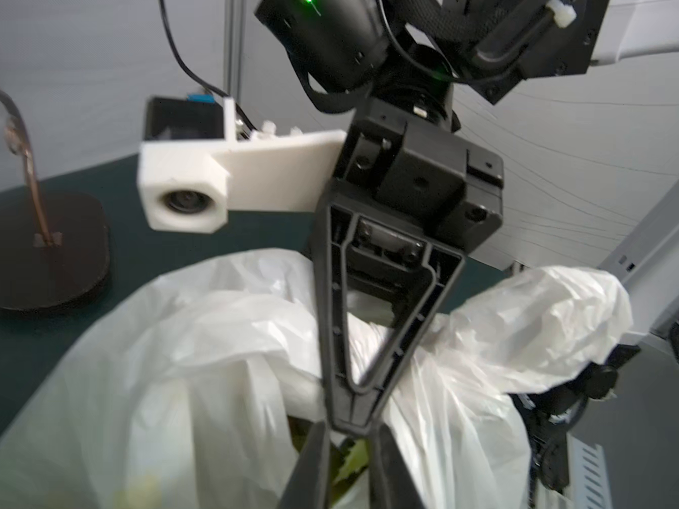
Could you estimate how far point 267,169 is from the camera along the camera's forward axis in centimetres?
14.7

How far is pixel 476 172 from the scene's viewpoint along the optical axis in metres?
0.134

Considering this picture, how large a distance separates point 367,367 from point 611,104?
1.997 ft

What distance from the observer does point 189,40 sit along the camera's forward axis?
666mm

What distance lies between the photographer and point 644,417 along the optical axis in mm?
453

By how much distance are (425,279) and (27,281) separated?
44.5 centimetres

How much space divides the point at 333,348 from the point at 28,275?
0.431 m

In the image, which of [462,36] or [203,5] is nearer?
[462,36]

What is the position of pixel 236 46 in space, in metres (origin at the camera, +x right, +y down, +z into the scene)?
(-0.222, -0.422, 0.741)

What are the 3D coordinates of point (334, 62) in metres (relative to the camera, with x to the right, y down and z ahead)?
(-0.002, -0.096, 0.180)

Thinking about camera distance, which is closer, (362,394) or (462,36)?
(362,394)

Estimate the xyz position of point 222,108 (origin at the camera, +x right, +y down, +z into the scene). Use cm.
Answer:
(-4.8, -5.7, 14.4)

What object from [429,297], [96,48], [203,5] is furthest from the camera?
[203,5]

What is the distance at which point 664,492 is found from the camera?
15.00 inches

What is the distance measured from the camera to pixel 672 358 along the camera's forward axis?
55.9 cm

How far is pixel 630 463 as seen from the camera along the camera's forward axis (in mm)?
399

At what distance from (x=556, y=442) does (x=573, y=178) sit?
402mm

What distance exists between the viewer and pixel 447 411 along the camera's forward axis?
0.118 meters

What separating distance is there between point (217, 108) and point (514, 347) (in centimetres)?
14.8

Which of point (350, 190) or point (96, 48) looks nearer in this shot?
point (350, 190)

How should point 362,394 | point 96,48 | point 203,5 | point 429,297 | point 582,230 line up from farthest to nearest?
point 203,5 → point 582,230 → point 96,48 → point 429,297 → point 362,394

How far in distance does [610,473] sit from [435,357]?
0.424 metres

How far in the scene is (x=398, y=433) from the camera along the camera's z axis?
11.6 cm
